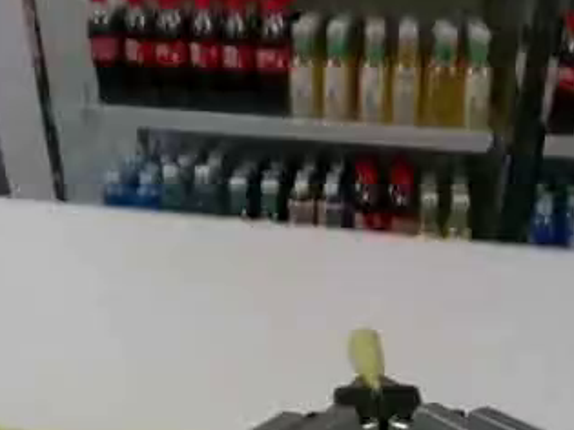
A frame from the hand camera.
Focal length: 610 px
Question: Identify whichever of the spot at pixel [33, 150] and the spot at pixel [461, 66] lies farther from the camera.
Answer: The spot at pixel [33, 150].

Question: Estimate depth: the spot at pixel [277, 77]. Don't use digits.
Answer: Four feet.

Question: Estimate the distance between the camera and the spot at pixel [376, 17]. Don't use digits.
Answer: Five feet.

Question: Work out whether the spot at pixel [277, 328] or the spot at pixel [565, 279] is the more distant one.
Answer: The spot at pixel [565, 279].

